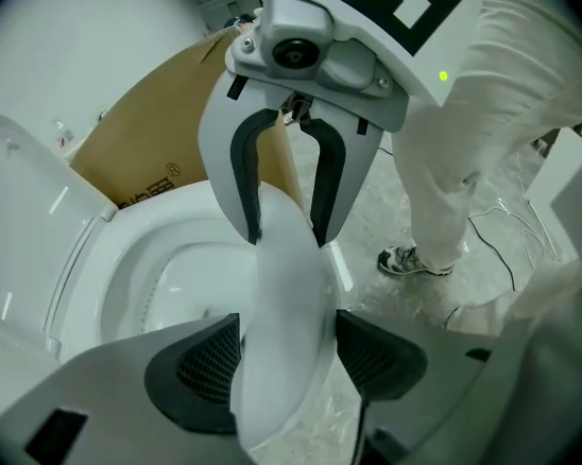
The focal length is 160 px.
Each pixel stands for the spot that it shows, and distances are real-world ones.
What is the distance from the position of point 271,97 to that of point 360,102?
4.9cm

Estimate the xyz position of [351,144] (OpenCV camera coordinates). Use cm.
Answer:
(3.6, -5.3, 8.7)

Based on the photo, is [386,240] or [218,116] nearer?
[218,116]

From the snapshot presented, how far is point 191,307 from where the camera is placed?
330 millimetres

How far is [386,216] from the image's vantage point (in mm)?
634

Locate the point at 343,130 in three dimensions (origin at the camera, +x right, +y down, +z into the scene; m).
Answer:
(0.031, -0.059, 0.082)

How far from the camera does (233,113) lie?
0.070 m

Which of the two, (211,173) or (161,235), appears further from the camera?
(161,235)

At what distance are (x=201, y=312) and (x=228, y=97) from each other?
422 mm

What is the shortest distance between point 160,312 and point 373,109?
1.597 feet

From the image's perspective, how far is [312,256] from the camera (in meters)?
0.114

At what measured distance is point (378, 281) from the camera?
49.7 cm

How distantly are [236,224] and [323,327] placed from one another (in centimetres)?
8.9

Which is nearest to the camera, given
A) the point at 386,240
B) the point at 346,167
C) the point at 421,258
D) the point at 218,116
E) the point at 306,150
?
the point at 218,116

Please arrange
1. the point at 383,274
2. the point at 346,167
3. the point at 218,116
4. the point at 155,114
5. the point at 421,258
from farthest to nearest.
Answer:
the point at 383,274 > the point at 421,258 > the point at 155,114 > the point at 346,167 > the point at 218,116

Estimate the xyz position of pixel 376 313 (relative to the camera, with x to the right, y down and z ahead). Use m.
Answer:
(0.278, 0.262, 0.453)

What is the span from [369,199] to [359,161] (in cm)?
70.3

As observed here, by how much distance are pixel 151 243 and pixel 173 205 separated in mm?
131

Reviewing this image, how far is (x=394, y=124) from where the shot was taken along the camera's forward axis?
7.8 centimetres

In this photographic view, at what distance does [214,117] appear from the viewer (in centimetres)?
7.0

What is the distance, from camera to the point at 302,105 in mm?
79

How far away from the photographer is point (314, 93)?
6.9cm
